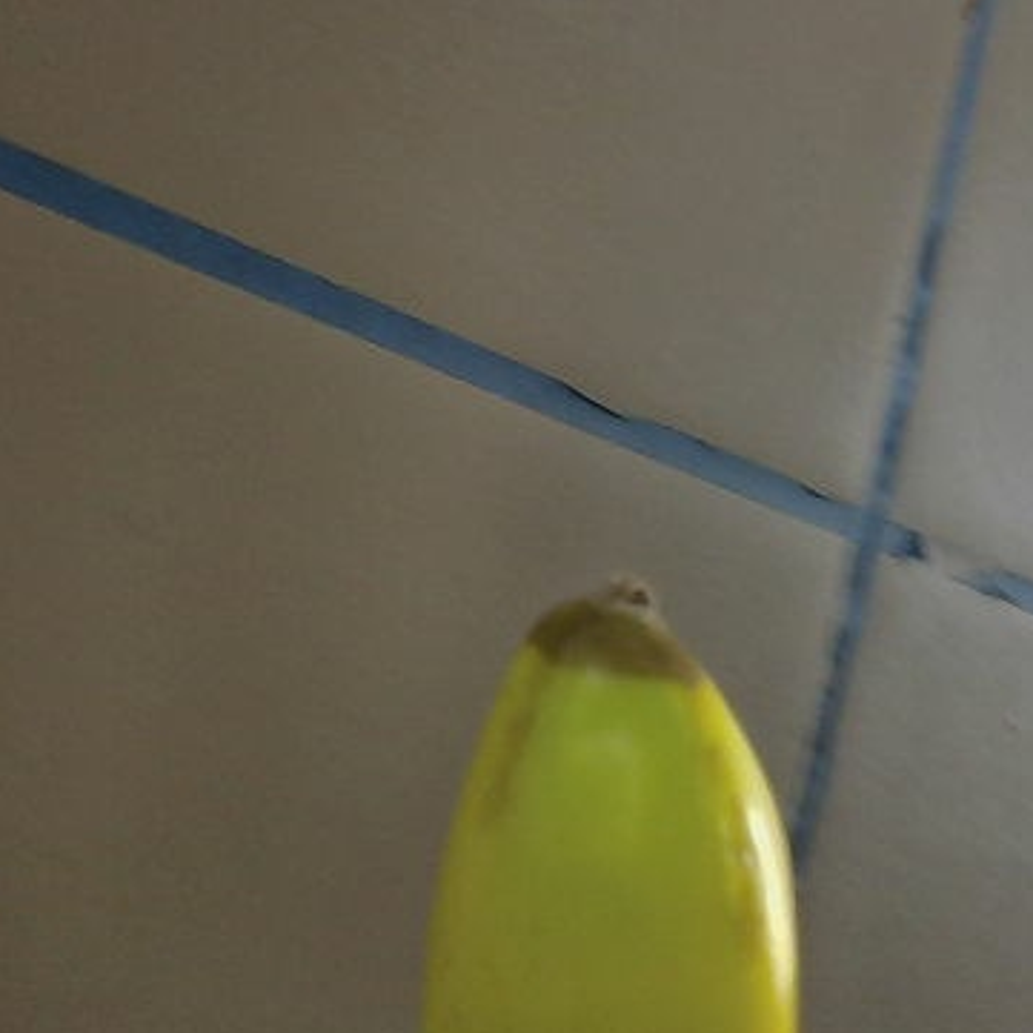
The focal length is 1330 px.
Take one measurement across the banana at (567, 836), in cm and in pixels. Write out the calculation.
True size ≈ 3.4 cm
Endpoints: (450, 836), (782, 836)
Size in pixels = 782 − 450 = 332 px
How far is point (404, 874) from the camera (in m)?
0.330
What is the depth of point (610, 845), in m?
0.124
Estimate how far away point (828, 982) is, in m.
0.400
